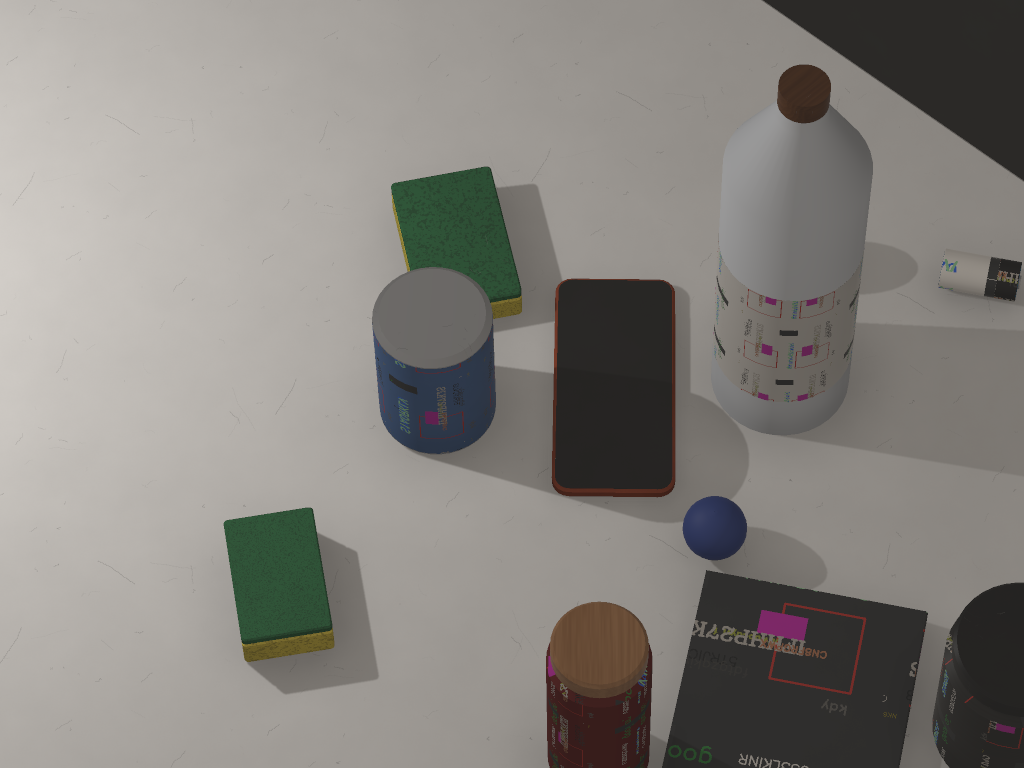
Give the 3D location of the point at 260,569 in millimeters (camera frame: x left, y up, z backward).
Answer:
(154, -113, -2264)

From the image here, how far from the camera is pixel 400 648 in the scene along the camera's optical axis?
2.267 meters

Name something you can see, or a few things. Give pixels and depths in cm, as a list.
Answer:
- sponge (459, 232): 239.7 cm
- can (435, 360): 224.8 cm

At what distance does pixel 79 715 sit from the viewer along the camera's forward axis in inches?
88.43

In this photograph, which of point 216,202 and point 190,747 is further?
point 216,202

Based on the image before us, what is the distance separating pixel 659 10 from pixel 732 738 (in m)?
0.560

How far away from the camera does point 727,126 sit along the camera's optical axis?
8.108ft

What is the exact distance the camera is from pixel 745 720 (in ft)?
7.291

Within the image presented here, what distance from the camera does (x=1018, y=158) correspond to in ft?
9.448

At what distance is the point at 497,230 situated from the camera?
239.8 centimetres

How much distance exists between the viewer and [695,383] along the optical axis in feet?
7.758

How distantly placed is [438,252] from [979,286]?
0.349 m

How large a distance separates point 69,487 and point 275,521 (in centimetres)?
14.3

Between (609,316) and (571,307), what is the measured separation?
25 millimetres

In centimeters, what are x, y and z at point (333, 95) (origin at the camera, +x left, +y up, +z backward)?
(12.0, 19.4, -249.0)

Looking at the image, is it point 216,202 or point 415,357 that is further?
point 216,202

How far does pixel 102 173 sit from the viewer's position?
2.459 metres

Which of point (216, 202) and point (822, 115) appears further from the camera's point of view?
point (216, 202)
